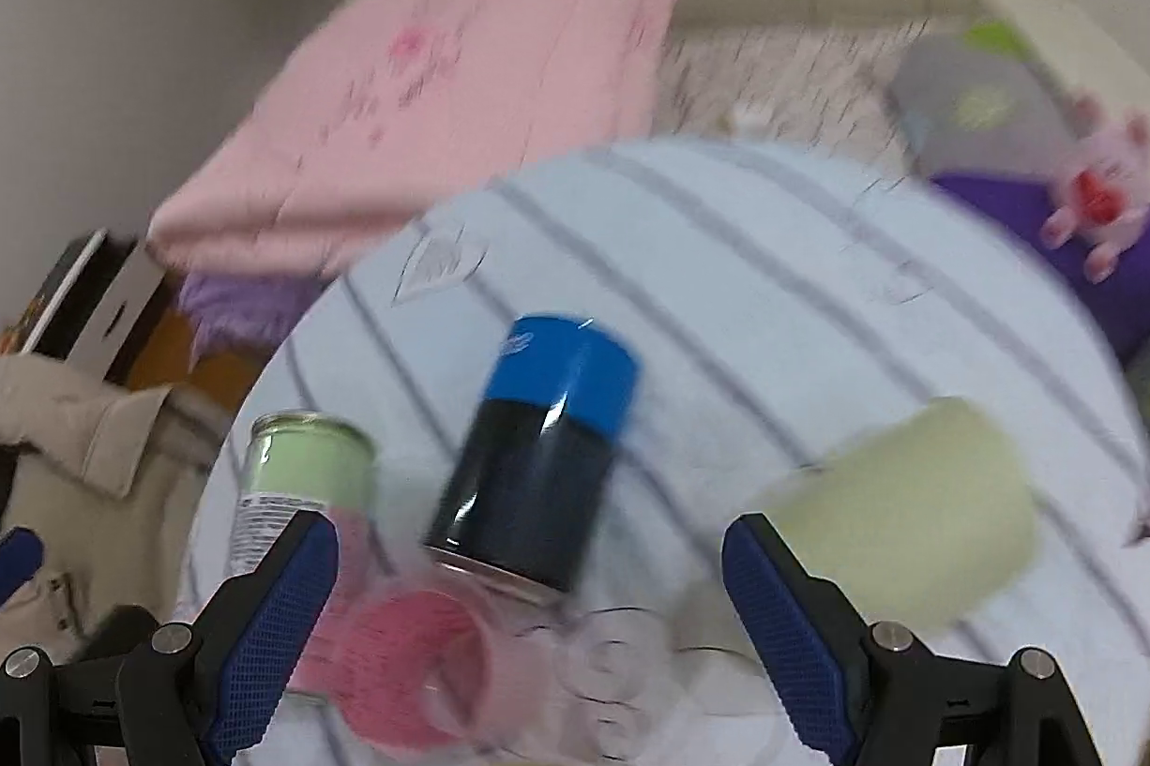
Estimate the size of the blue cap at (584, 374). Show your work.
Physical size ≈ 5.9 cm
Edges: (502, 348), (633, 390)
Size in pixels = √((633 − 502)² + (390 − 348)²) = 138 px
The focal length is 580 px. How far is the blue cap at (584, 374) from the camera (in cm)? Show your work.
Depth = focal length × physical size / size in pixels = 580 × 5.9 / 138 = 24.8 cm
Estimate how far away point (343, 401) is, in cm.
33.5
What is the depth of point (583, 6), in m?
0.976
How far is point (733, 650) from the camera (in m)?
0.199
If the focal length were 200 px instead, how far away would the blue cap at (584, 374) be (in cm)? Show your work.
Depth = focal length × physical size / size in pixels = 200 × 5.9 / 138 = 8.6 cm
